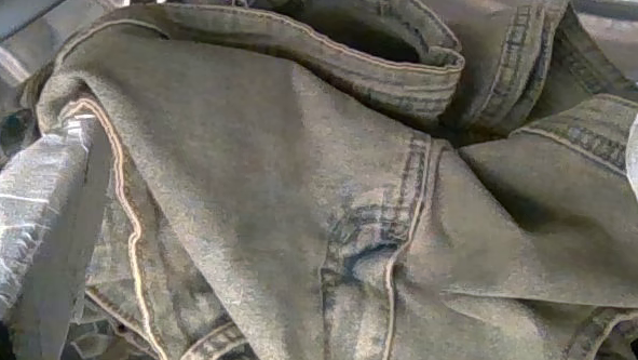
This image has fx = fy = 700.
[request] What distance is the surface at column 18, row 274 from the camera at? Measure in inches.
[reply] I'd say 3.2 in.
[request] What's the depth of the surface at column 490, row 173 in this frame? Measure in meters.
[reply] About 0.281 m.
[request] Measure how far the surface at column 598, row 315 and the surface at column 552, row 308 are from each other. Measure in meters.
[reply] I get 0.020 m.
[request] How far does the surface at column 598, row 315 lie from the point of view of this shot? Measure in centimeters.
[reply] Estimated at 26.3 cm.
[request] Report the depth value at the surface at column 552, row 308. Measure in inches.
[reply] Maybe 10.2 in.
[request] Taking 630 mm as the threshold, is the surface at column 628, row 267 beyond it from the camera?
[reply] No.
